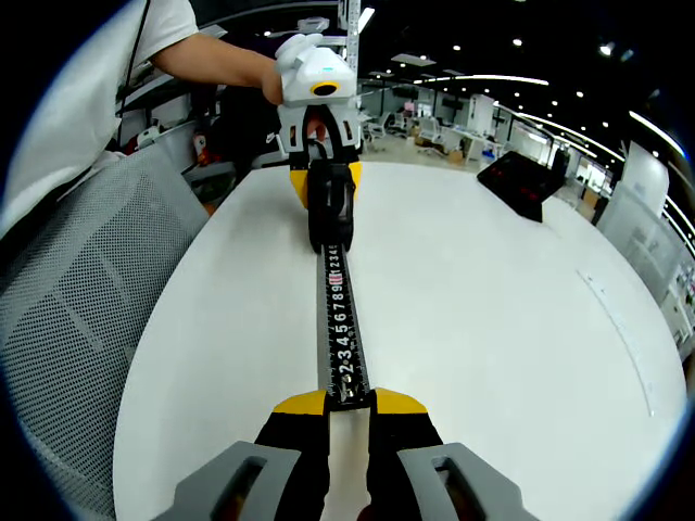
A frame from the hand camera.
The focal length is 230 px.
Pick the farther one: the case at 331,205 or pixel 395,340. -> The case at 331,205, by depth.
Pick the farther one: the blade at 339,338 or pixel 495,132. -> Pixel 495,132, by depth.
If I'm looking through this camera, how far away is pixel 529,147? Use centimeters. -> I'd estimate 353.0 centimeters.
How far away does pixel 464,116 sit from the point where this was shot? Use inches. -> Around 164.6 inches.
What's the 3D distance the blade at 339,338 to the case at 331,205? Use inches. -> Roughly 5.1 inches.
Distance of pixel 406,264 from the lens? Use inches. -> It's roughly 9.1 inches from the lens.
